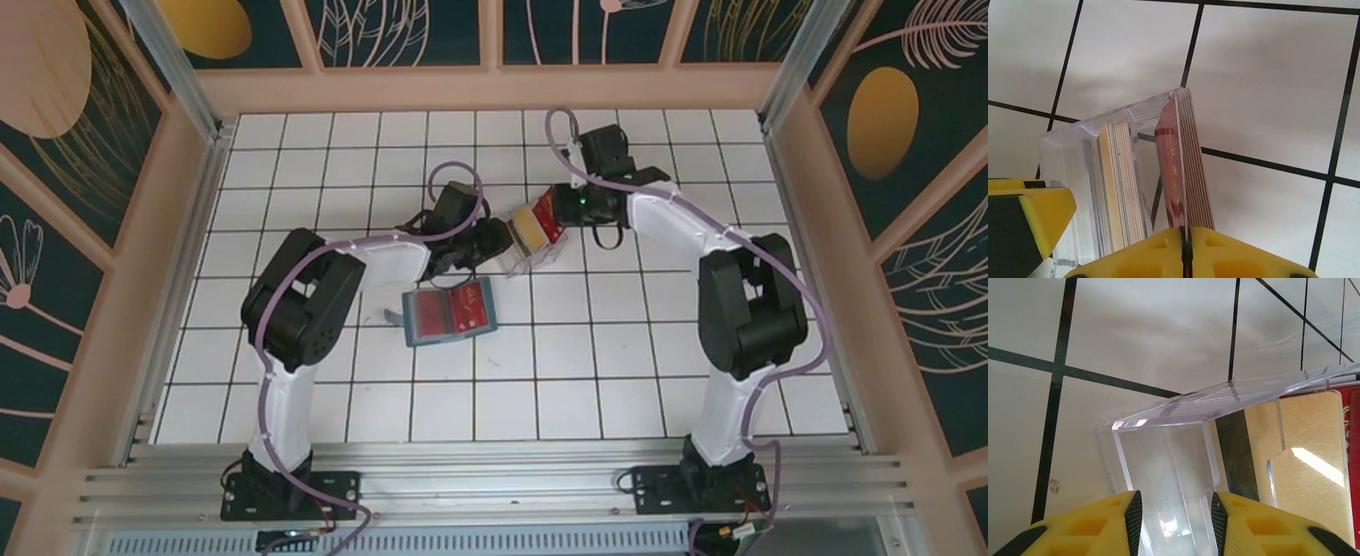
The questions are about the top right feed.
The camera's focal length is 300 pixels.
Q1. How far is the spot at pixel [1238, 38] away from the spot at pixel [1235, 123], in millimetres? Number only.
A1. 57

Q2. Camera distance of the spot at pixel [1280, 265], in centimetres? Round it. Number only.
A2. 7

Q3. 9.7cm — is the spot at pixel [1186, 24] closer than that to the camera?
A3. no

